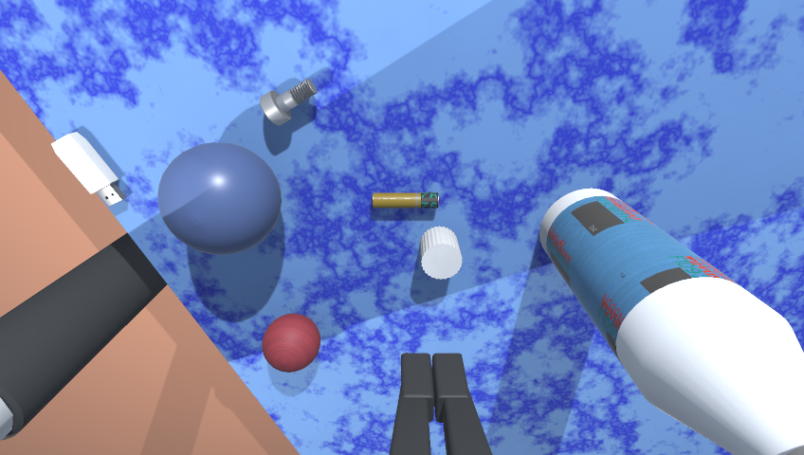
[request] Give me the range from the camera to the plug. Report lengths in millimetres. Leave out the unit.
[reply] 250
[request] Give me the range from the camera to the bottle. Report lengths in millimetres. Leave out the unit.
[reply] 147
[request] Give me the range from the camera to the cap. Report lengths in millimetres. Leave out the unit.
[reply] 254
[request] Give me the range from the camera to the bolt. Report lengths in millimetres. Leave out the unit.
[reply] 226
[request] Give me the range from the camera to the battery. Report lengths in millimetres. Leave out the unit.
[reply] 256
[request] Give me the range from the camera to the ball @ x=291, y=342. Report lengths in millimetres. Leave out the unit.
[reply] 274
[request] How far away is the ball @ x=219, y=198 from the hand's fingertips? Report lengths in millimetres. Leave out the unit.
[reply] 140
